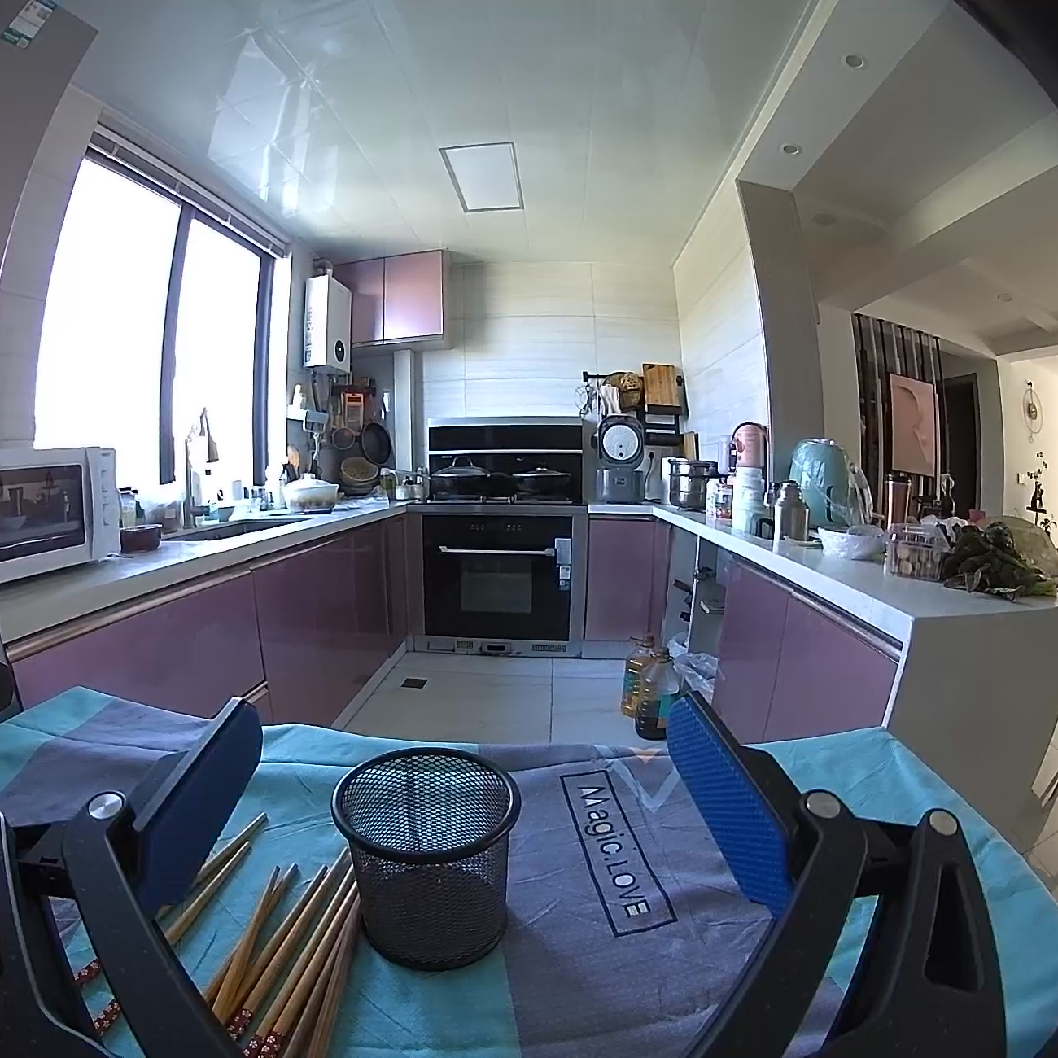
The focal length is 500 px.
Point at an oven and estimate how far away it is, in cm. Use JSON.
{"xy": [500, 579], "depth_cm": 248.8}
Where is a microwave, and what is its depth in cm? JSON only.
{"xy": [48, 513], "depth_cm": 73.3}
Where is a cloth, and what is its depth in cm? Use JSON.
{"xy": [622, 937], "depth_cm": 21.1}
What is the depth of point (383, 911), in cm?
19.2
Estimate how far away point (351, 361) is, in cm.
285.2
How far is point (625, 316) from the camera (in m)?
2.62
